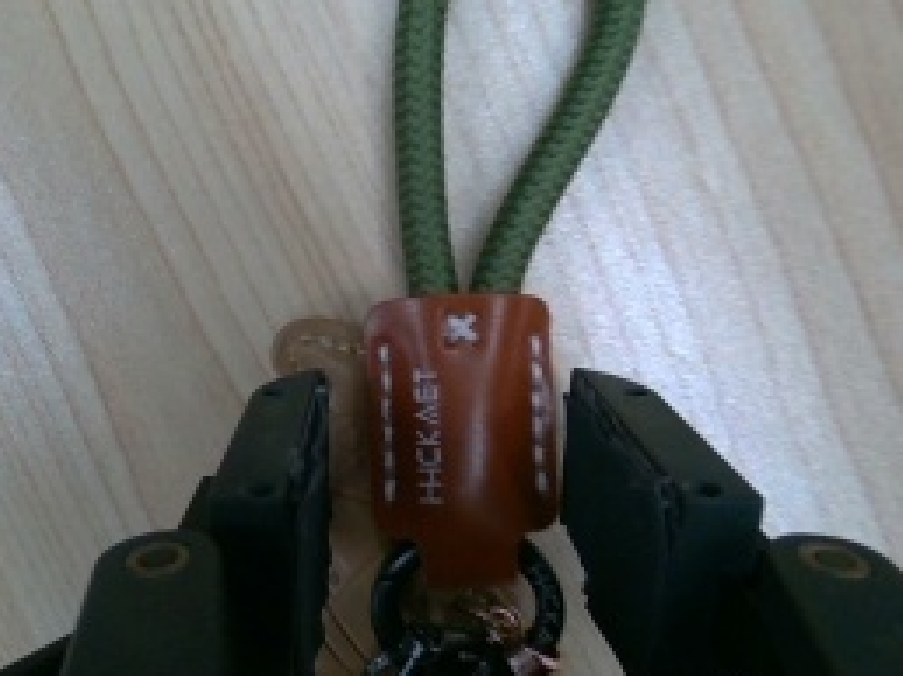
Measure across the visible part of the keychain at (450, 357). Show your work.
Physical size ≈ 2.2 cm
Endpoints: (361, 346), (552, 371)
Size in the image = √((552 - 361)² + (371 - 346)²) = 193 px
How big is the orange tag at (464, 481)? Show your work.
Physical size ≈ 3.3 cm
Endpoints: (456, 294), (469, 585)
Size in the image = √((469 - 456)² + (585 - 294)²) = 291 px
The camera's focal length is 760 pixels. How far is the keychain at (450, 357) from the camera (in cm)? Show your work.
Distance from the camera = focal length × physical size / size in the image = 760 × 2.2 / 193 = 8.7 cm
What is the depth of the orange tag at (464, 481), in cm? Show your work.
Distance from the camera = focal length × physical size / size in the image = 760 × 3.3 / 291 = 8.6 cm
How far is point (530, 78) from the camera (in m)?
0.113
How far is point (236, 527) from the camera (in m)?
0.071
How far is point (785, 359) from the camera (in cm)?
11.6
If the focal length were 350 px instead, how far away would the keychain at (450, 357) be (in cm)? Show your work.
Distance from the camera = focal length × physical size / size in the image = 350 × 2.2 / 193 = 4.0 cm
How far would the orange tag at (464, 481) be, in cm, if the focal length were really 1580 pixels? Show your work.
Distance from the camera = focal length × physical size / size in the image = 1580 × 3.3 / 291 = 17.9 cm
